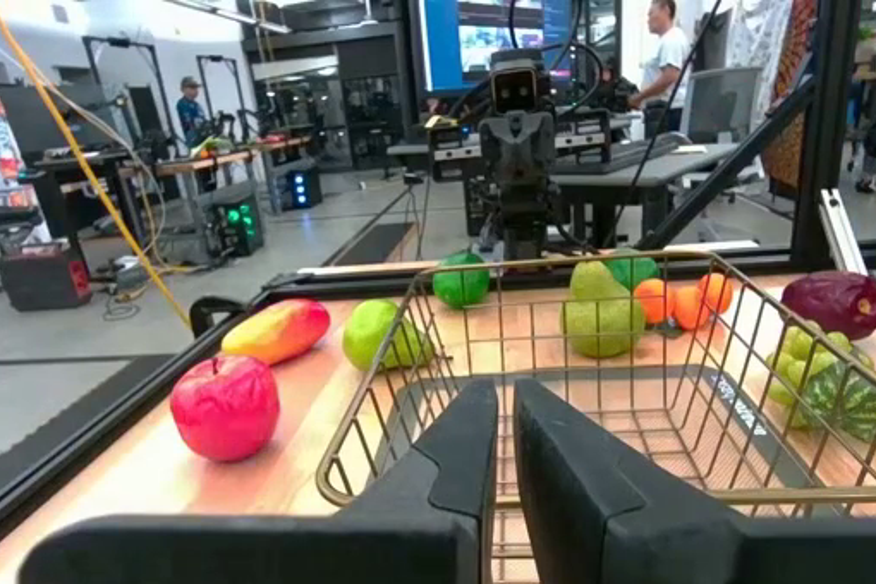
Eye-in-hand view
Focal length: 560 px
Which of the two gets the larger horizontal pixel coordinate, the red apple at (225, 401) or the light green fruit at (603, 318)? Answer in JSON.
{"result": "the light green fruit"}
If the red apple were pushed sideways until it fit snugly against the light green fruit at (603, 318), which way would it travel in the photo, right or left? Answer in JSON.
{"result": "right"}
If the robot grabbed at the view's centre and missed the basket at (675, 395), on which side of the basket at (675, 395) did that attempt land, right or left? Answer in JSON.
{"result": "left"}
